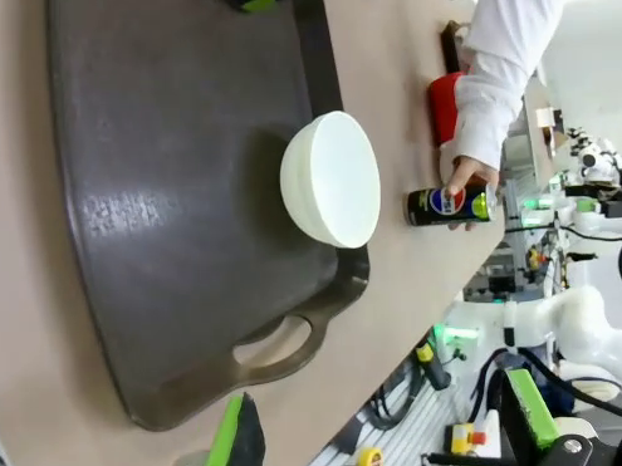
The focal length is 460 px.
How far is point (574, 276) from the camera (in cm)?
257.6
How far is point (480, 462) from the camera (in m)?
0.721
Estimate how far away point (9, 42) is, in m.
0.175
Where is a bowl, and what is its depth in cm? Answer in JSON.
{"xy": [328, 172], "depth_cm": 34.6}
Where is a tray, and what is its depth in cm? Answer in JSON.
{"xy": [182, 92], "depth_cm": 28.7}
